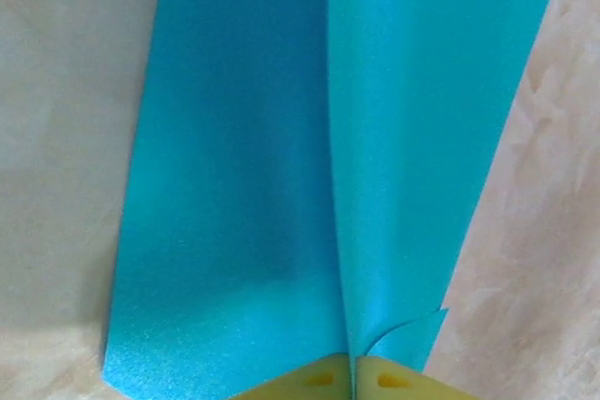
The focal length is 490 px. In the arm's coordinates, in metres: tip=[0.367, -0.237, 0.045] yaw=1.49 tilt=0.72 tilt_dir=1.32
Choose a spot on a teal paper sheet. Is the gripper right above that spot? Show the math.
Teal paper sheet: pixel (341, 44)
Where the gripper would land: (281, 307)
Offset right in the image ~ 0.019 m
Offset up in the image ~ 0.055 m
Image right, in the arm's axes = (cos(yaw), sin(yaw)) = (cos(1.49), sin(1.49)) = (0.081, 0.997)
Image up, in the arm's axes = (-sin(yaw), cos(yaw)) = (-0.997, 0.081)
Move = offset right * image right + offset up * image up = 0.019 * (0.081, 0.997) + 0.055 * (-0.997, 0.081) = (-0.053, 0.023) m
Target = tip + move = (0.367, -0.237) + (-0.053, 0.023) = (0.314, -0.214) m
Distance to move = sqrt((-0.053)**2 + 0.023**2) = 0.058 m
Lined up (within 0.02 m)? 0.058 >= 0.02, so no
